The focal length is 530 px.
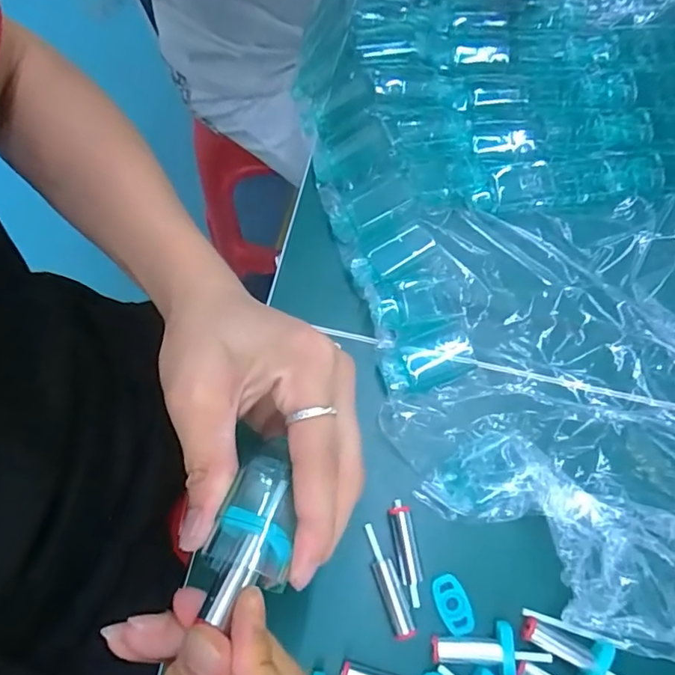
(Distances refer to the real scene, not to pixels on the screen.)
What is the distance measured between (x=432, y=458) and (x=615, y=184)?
24.4cm

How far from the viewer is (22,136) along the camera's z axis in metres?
0.317

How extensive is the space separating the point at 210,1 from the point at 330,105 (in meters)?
0.239

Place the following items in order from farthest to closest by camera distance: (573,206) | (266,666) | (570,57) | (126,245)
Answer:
(570,57) > (573,206) > (126,245) > (266,666)

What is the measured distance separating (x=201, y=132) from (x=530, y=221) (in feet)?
1.886

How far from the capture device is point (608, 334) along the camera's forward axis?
34.1cm

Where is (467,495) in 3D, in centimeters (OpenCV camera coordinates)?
(7.8, 9.5, 31.9)

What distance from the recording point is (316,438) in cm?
20.5

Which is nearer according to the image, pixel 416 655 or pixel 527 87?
pixel 416 655

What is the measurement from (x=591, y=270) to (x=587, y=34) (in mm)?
217

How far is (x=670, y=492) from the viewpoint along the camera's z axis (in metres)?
0.301

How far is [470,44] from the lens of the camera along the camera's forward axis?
42.8 centimetres

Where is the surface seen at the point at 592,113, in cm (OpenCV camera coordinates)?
(19.5, -17.2, 40.8)

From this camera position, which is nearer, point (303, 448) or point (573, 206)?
point (303, 448)

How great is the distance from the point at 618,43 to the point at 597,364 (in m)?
0.279

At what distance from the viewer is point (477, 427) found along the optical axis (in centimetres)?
33.5

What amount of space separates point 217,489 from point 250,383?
0.044 metres

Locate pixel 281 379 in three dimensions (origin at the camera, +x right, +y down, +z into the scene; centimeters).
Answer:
(-2.3, 1.7, 21.4)

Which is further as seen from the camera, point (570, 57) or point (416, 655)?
point (570, 57)

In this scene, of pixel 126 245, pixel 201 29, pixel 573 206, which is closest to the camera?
pixel 126 245

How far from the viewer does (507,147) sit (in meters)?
0.393

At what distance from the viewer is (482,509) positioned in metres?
0.315

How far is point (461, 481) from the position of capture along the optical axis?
320mm
